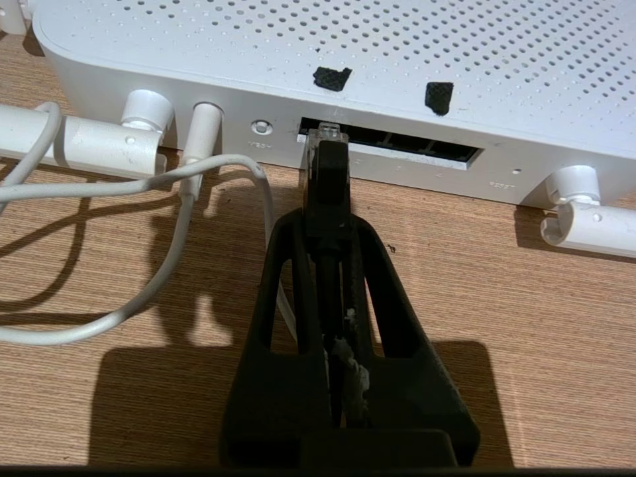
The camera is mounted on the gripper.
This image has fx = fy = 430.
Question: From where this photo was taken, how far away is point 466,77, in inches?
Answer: 5.0 in

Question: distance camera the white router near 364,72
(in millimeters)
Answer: 120 mm

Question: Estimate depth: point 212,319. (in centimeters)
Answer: 11.5 cm

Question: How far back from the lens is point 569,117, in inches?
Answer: 5.0 in

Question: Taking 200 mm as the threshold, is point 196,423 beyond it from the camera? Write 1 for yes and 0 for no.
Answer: 0

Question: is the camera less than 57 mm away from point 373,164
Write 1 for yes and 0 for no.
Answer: 0

